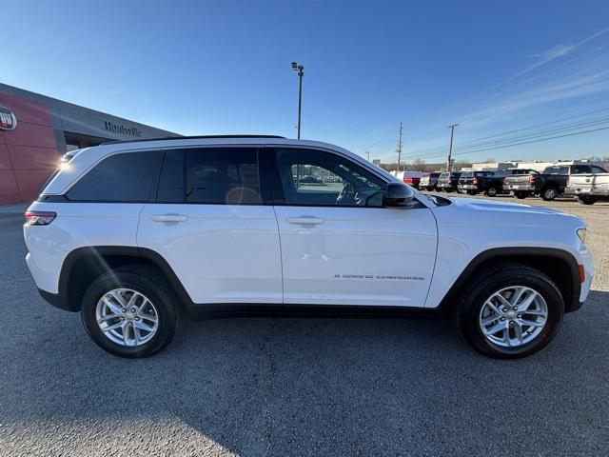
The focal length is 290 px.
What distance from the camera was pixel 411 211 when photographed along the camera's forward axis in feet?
7.72

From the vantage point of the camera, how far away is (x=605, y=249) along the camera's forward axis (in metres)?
5.70

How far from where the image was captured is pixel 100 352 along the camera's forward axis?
8.63 feet

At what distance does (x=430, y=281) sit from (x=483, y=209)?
0.77 meters

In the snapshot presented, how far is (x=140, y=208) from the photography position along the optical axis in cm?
238

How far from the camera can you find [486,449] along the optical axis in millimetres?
1711

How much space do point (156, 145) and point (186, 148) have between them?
0.87 ft

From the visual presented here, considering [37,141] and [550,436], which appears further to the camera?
[37,141]

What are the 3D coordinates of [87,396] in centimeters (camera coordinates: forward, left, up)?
(210, 160, -123)

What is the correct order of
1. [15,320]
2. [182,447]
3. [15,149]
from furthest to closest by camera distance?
1. [15,149]
2. [15,320]
3. [182,447]

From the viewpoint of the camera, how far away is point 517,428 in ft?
6.07

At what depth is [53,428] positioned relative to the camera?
6.05 ft

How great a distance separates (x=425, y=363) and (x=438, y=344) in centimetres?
35

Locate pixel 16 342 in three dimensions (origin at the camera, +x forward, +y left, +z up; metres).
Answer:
(2.75, 2.77, -1.09)

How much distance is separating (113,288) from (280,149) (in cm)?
187

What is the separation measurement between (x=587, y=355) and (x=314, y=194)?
110 inches

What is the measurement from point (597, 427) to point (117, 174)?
3.96m

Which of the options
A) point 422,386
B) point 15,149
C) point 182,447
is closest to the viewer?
point 182,447

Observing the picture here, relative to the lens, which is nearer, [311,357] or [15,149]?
[311,357]

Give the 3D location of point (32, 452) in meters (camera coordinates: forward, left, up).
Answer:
(1.69, 1.61, -1.32)

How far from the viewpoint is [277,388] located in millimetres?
2186

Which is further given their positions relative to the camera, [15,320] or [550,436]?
[15,320]

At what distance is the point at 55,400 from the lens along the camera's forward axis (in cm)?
207
